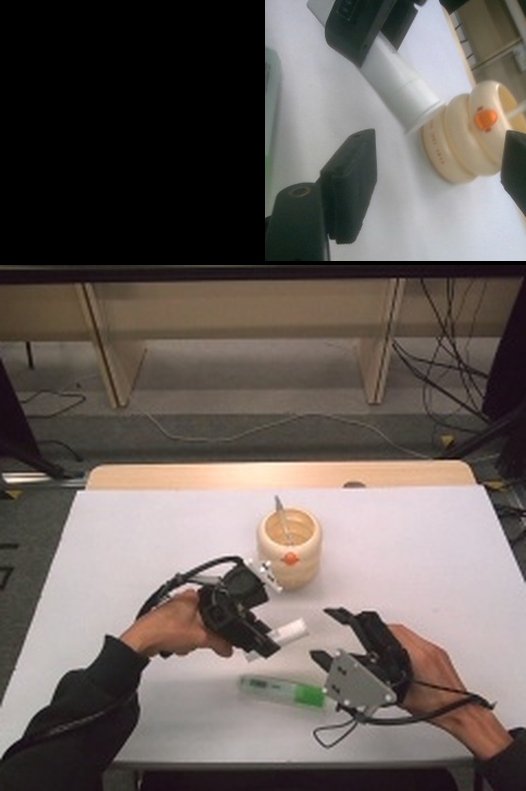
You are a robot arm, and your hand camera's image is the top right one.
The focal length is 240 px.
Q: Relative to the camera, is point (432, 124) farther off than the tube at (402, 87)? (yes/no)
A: yes
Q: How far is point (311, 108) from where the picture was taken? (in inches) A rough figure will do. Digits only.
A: 8
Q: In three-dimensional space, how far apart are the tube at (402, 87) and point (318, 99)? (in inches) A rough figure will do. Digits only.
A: 4
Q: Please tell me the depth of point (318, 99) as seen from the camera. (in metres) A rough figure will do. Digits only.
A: 0.20
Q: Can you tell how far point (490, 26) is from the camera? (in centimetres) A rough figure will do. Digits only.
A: 157
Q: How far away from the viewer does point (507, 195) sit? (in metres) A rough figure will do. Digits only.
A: 0.40
